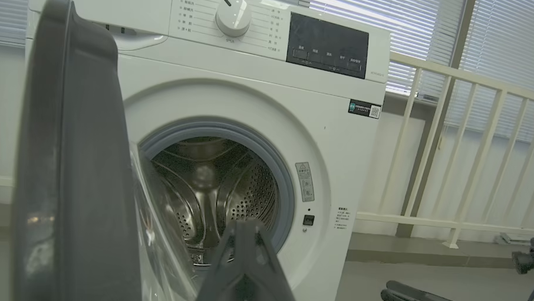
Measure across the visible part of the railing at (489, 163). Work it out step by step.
Actual size ≈ 72.1 cm
Endpoints: (470, 230), (512, 86)
Size in pixels = √((512 − 470)² + (230 − 86)²) = 150 px
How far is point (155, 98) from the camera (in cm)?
45.6
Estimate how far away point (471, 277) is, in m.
1.358
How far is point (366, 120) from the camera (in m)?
0.516
